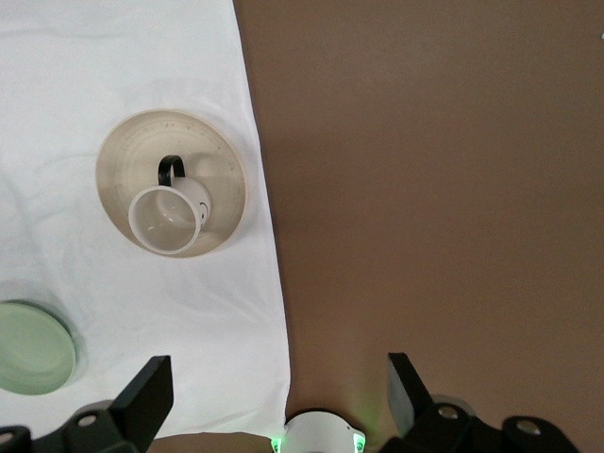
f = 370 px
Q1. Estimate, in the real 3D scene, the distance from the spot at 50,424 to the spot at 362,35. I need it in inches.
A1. Between the spot at 50,424 and the spot at 362,35, the distance is 35.9 inches.

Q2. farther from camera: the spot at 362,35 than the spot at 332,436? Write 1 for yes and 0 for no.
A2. 0

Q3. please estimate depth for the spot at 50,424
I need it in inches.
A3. In camera coordinates, the spot at 50,424 has a depth of 28.7 inches.

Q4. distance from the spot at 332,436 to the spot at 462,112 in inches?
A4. The distance separating the spot at 332,436 and the spot at 462,112 is roughly 23.5 inches.

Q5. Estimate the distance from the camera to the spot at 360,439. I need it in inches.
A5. Along the camera's viewing axis, the spot at 360,439 is 28.2 inches out.

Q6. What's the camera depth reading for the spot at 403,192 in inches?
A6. The camera is separated from the spot at 403,192 by 21.7 inches.

